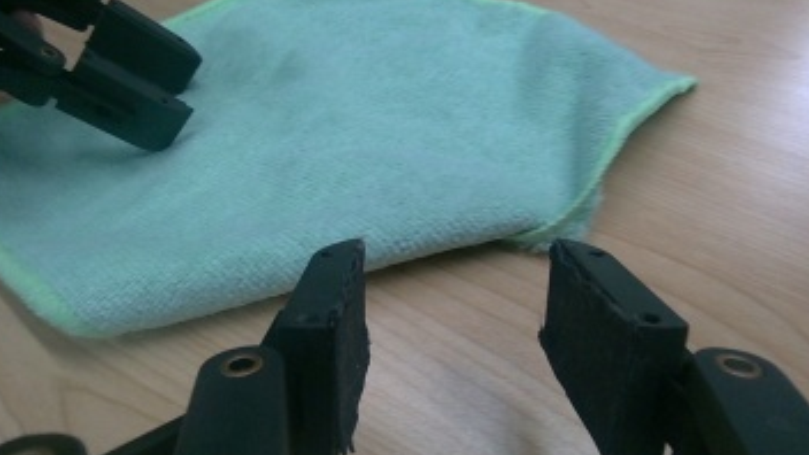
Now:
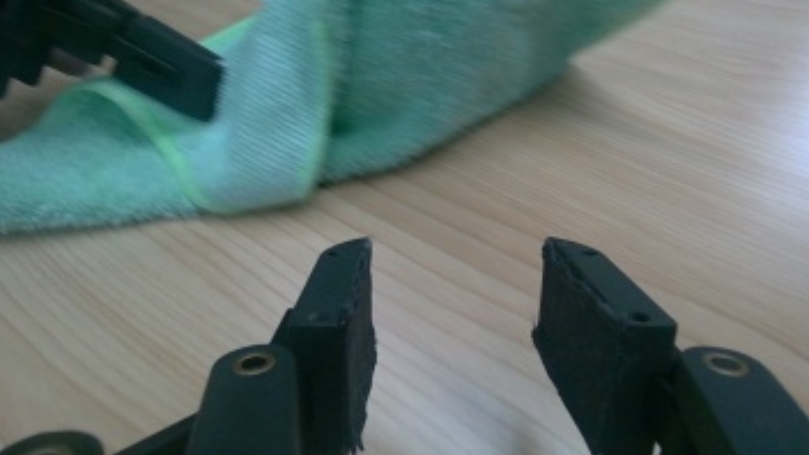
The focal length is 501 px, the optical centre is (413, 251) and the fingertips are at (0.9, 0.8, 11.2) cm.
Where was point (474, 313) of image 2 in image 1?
[473, 305]
